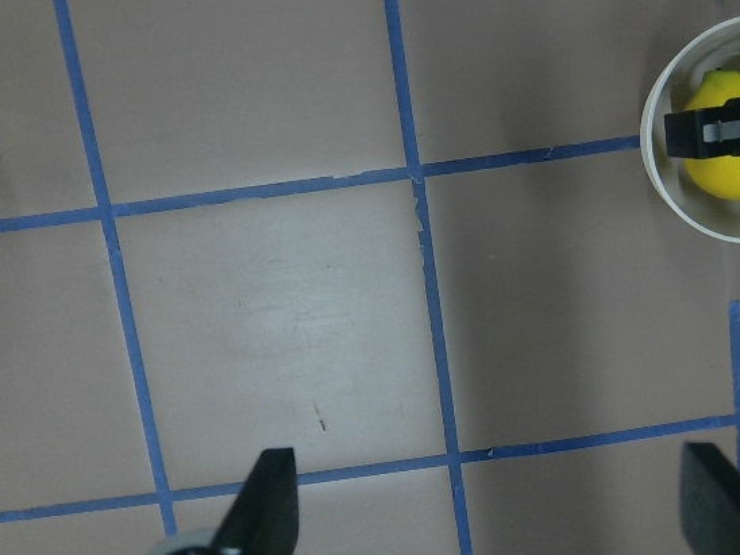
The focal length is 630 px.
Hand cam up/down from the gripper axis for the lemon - up
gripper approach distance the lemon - 28cm
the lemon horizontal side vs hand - right
